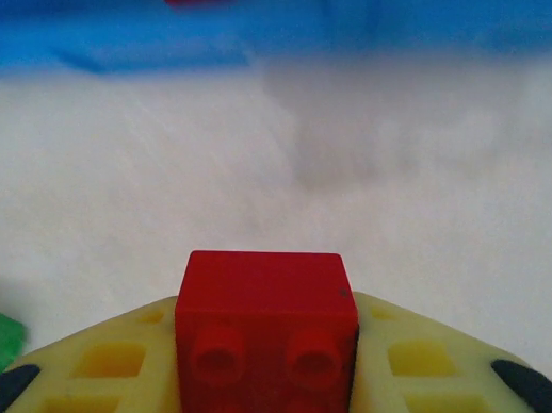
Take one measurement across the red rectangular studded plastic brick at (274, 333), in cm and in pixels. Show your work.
Physical size ≈ 3.1 cm
Opposite edges: (176, 333), (356, 333)
Size in pixels = 356 - 176 = 180 px
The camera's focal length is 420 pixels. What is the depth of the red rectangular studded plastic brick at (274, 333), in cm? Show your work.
Depth = focal length × physical size / size in pixels = 420 × 3.1 / 180 = 7.2 cm
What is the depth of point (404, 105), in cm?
19.5
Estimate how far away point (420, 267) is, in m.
0.194
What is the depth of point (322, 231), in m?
0.199
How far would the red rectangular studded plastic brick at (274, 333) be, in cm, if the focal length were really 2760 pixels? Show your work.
Depth = focal length × physical size / size in pixels = 2760 × 3.1 / 180 = 47.5 cm
